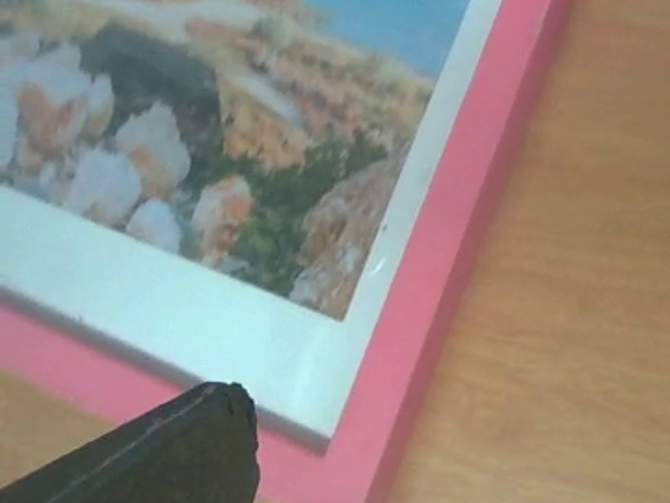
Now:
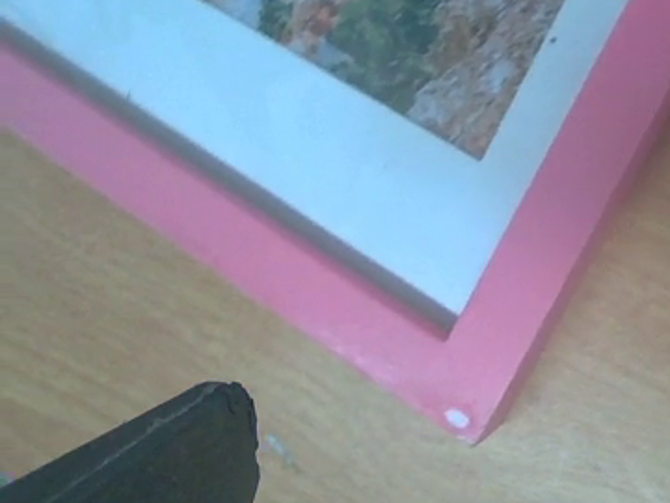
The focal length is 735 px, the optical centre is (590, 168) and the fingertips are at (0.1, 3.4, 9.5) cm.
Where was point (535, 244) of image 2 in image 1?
[381, 375]
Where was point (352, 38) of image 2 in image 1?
[247, 249]
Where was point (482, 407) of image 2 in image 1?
out of view
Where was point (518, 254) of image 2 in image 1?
[370, 384]
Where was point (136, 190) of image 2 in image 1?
[86, 389]
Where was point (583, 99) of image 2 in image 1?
[404, 263]
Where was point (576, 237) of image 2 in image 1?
[408, 362]
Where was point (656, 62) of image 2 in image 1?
[449, 230]
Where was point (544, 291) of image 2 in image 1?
[390, 407]
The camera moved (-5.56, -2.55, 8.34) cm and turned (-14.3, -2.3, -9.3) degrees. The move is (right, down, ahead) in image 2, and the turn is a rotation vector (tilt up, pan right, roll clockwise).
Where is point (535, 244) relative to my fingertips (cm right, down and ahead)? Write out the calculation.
Same point in image 1: (381, 375)
Lens distortion: small
With the camera's turn undone = (381, 375) rotated by (14.3, 2.3, 9.3) degrees = (404, 154)
Parallax in x = 404 - 535 = -131 px
Pixels from centre = 404 - 590 = -186 px
Depth = (focal length · move right - pixels from centre · move ahead) / parallax = (735 · (-5.56) - (-186) · 8.34) / (-131) = (-4086.6 - (-1551.24)) / (-131) = -2535.36 / (-131) = 19.4 cm
Right of the camera = (x - centre x) · depth / focal length = (535 - 590) · 19.4 / 735 = -1.5 cm
Down from the camera = (y - centre y) · depth / focal length = (244 - 168) · 19.4 / 735 = 2.0 cm
Offset = (right, down, depth) - fingertips = (-1.5, 2.0, 19.4) - (0.1, 3.4, 9.5) = (-1.6, -1.4, 9.9) cm
Between the fingers? no
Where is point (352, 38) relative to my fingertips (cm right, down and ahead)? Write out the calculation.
Same point in image 1: (247, 249)
Lens distortion: small
With the camera's turn undone = (247, 249) rotated by (14.3, 2.3, 9.3) degrees = (285, 11)
Parallax in x = 285 - 352 = -67 px
Pixels from centre = 285 - 590 = -305 px
Depth = (focal length · move right - pixels from centre · move ahead) / parallax = (735 · (-5.56) - (-305) · 8.34) / (-67) = (-4086.6 - (-2543.7)) / (-67) = -1542.9 / (-67) = 23.0 cm
Right of the camera = (x - centre x) · depth / focal length = (352 - 590) · 23.0 / 735 = -7.4 cm
Down from the camera = (y - centre y) · depth / focal length = (38 - 168) · 23.0 / 735 = -4.1 cm
Offset = (right, down, depth) - fingertips = (-7.4, -4.1, 23.0) - (0.1, 3.4, 9.5) = (-7.5, -7.5, 13.5) cm
Between the fingers? no
